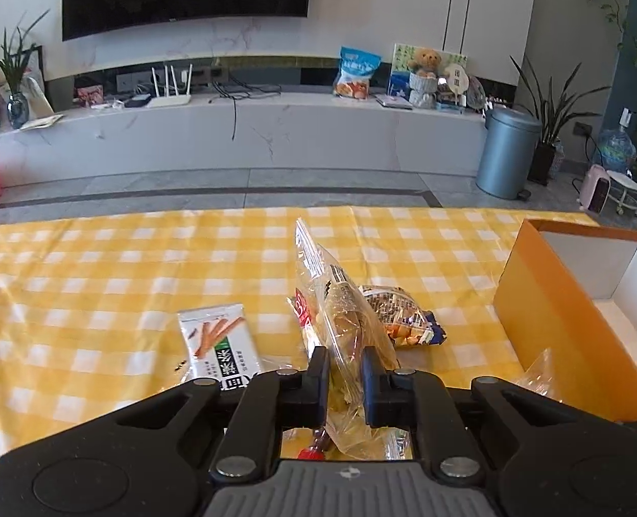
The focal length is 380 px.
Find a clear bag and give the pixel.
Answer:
(343, 327)

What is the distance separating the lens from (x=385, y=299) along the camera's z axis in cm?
32.6

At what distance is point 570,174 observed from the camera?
6.570 ft

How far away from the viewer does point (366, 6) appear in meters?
1.477

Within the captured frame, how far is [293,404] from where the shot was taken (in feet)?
0.328

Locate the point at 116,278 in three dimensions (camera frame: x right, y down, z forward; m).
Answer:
(-0.238, 0.023, 0.403)

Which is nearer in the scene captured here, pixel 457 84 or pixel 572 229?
pixel 572 229

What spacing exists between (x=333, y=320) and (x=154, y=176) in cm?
165.2

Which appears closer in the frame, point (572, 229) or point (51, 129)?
point (572, 229)

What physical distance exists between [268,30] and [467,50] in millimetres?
984

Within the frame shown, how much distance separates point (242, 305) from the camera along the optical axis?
1.152ft

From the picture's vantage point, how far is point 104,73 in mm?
1530

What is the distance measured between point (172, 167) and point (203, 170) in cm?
14.6

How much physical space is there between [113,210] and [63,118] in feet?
2.148

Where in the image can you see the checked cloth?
[92,281]

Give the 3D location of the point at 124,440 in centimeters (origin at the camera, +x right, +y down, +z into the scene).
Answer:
(-4.0, 3.6, 6.3)

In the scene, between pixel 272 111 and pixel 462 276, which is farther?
pixel 272 111

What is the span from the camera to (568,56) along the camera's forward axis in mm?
1620

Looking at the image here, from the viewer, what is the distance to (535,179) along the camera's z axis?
1.808 m
